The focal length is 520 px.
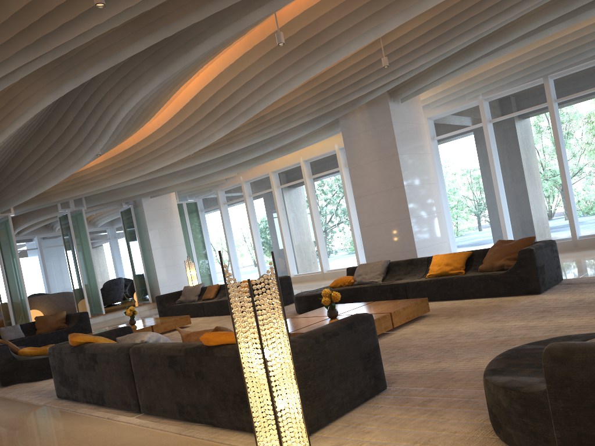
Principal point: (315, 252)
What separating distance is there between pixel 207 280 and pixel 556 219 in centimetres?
1186

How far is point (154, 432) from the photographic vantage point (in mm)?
3770

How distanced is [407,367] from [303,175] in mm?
11285

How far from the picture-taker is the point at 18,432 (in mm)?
4499

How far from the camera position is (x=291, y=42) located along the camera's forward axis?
22.7ft

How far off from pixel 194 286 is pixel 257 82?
19.4 feet

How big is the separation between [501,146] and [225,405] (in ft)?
31.7

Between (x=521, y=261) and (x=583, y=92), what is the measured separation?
5.55m

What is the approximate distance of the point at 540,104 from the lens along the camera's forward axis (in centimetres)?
1056

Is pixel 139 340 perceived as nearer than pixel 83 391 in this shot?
Yes

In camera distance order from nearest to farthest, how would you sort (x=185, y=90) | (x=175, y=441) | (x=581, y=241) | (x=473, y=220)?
(x=175, y=441), (x=185, y=90), (x=581, y=241), (x=473, y=220)

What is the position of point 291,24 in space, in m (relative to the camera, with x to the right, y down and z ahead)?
(-0.30, -2.95, 6.64)

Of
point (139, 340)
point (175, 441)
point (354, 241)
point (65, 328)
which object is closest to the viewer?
point (175, 441)

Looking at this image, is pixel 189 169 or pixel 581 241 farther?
pixel 189 169

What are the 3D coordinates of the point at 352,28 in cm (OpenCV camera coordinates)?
(48, -284, 651)

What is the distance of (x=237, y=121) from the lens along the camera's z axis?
31.1 ft

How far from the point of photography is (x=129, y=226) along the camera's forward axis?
16.8 metres

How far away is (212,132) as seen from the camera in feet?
32.7

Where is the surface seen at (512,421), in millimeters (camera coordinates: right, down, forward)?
(902, 773, 2354)

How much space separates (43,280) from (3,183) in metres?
9.84

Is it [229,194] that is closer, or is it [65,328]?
[65,328]

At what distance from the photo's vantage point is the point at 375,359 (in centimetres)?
358

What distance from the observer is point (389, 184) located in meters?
10.1
